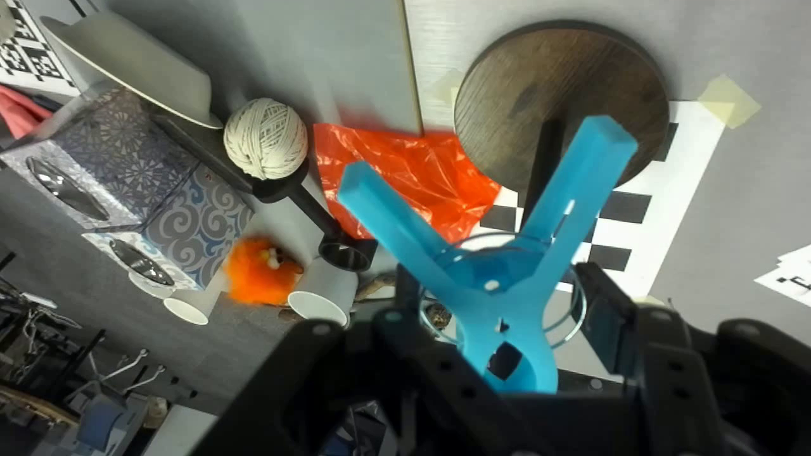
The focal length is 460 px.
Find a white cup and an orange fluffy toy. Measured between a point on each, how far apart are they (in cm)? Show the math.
White cup: pixel (324, 291), depth ≈ 63.3 cm
Orange fluffy toy: pixel (260, 272), depth ≈ 67.4 cm
Offset in the image plane ≈ 10.2 cm
Depth offset = 67.4 - 63.3 = 4.1 cm
Distance = √(offset in the image plane² + depth offset²) = √(10.2² + 4.1²) = 11.0 cm
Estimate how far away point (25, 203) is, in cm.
305.5
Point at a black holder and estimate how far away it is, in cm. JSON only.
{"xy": [345, 250], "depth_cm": 59.6}
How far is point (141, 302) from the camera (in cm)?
380.7
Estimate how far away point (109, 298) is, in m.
4.01
